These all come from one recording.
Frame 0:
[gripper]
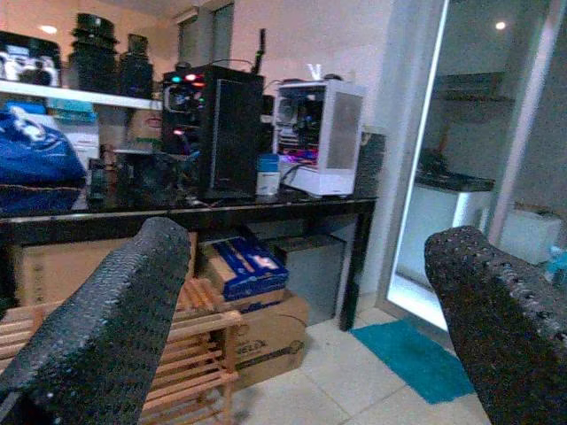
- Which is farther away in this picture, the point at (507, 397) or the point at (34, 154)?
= point at (34, 154)
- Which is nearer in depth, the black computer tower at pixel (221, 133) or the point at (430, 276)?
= point at (430, 276)
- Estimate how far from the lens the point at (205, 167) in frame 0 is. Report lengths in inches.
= 41.3
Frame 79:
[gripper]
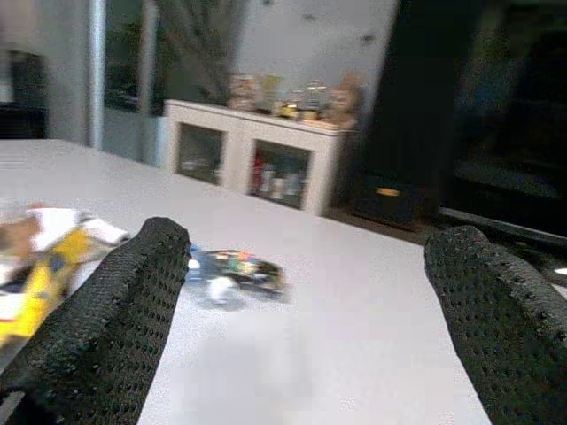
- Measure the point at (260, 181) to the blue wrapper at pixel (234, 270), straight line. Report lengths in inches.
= 36.7
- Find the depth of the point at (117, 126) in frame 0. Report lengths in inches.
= 52.4
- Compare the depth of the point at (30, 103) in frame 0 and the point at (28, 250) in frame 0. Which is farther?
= point at (30, 103) in frame 0
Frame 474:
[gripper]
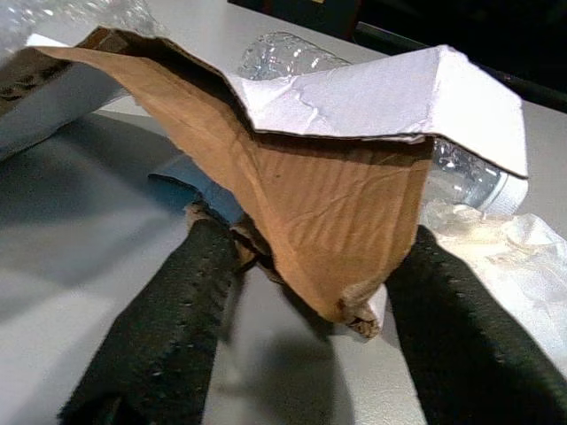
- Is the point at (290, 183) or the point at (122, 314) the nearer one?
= point at (122, 314)
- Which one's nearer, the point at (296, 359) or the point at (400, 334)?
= point at (400, 334)
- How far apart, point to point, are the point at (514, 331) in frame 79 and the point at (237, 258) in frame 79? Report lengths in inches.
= 16.9
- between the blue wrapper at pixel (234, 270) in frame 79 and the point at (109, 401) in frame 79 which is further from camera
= blue wrapper at pixel (234, 270) in frame 79
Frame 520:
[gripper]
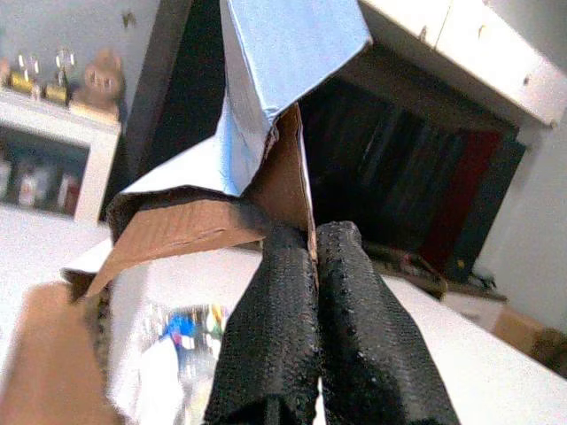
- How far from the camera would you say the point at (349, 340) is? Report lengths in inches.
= 2.4
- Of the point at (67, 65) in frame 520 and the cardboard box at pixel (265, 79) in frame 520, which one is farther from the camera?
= point at (67, 65) in frame 520
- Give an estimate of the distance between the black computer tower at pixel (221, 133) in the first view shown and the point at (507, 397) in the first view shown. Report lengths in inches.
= 40.7
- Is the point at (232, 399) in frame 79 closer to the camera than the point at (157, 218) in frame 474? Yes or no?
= No.
